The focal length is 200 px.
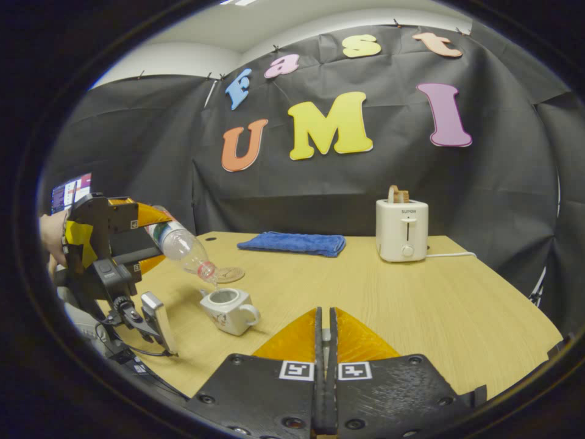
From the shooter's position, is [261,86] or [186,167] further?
[186,167]

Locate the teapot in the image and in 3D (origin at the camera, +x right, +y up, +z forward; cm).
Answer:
(230, 311), at (-8.5, -12.8, 21.2)

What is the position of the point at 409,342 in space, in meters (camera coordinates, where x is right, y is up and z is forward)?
(0.133, -0.174, 0.159)

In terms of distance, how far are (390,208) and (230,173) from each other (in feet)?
2.895

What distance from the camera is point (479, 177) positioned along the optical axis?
1.269 feet

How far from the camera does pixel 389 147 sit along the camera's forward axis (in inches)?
22.19

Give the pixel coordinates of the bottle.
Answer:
(181,244)

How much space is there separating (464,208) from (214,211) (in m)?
1.234

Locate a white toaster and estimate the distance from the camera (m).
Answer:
[401,230], 0.401 m

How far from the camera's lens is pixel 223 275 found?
17.62 inches

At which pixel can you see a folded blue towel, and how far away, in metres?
(294, 242), 0.630 metres

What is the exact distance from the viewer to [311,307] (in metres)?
0.293

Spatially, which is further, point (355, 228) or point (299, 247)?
point (355, 228)

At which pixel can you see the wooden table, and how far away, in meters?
[425,305], 0.229 meters

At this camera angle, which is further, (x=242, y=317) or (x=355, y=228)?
(x=355, y=228)

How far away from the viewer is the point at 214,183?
107.6 cm

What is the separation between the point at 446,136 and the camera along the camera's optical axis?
0.415 metres

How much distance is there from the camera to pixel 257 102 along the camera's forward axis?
0.918 m

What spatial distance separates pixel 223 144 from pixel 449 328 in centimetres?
129.8

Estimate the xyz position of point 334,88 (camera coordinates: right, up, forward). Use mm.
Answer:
(147, 651, 652)

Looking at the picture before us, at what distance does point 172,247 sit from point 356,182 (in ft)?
2.027

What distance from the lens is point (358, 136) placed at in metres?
0.630
